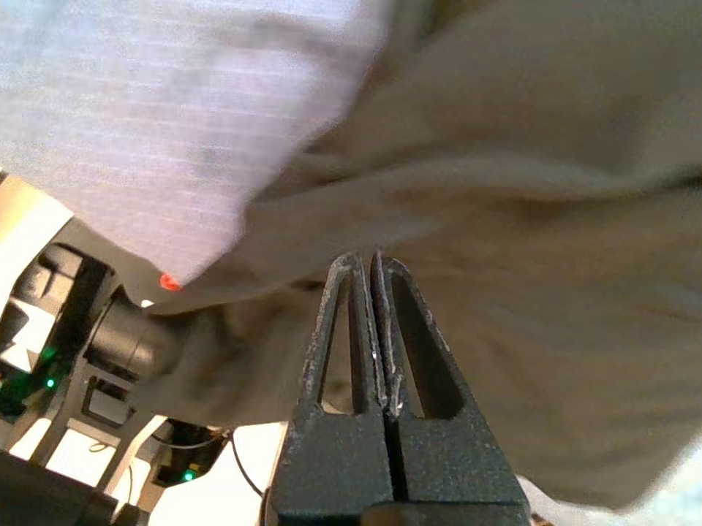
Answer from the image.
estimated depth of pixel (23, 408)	25.4 inches
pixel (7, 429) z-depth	24.8 inches
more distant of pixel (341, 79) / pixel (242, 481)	pixel (242, 481)
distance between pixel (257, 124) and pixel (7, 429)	27.2 inches
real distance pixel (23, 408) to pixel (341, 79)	28.1 inches
